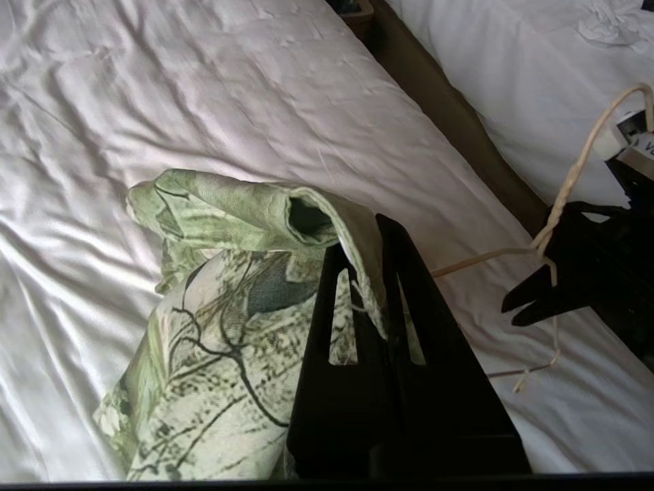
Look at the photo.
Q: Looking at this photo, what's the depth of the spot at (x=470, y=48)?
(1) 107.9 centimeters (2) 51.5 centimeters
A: 1
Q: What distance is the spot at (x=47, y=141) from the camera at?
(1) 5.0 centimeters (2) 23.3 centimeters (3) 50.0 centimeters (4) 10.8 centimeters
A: 3
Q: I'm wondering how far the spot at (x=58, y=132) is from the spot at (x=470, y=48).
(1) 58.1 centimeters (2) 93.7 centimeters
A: 2
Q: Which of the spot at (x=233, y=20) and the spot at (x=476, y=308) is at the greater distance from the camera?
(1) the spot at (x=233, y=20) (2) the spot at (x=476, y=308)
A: 1
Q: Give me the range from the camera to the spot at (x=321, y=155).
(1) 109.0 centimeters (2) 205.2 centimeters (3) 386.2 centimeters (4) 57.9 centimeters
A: 4
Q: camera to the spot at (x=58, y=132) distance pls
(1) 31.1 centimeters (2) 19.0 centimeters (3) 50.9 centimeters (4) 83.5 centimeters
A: 3
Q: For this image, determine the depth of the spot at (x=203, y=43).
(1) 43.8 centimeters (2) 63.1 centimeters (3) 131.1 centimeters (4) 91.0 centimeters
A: 2
